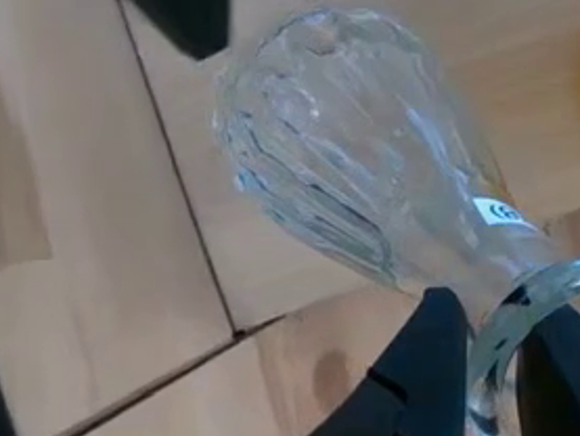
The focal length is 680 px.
The distance between the camera and point (237, 271) comes out to 11.0 inches.
Relative to the camera, point (1, 309) sits at a depth of 14.0 inches.
Along the camera's viewing axis, point (204, 212) is 11.1 inches out.
The z-distance from the camera to point (116, 325) is 13.4 inches.
The distance from point (237, 271) to point (1, 309) is 5.5 inches.
The picture puts point (193, 292) at a depth of 13.1 inches.
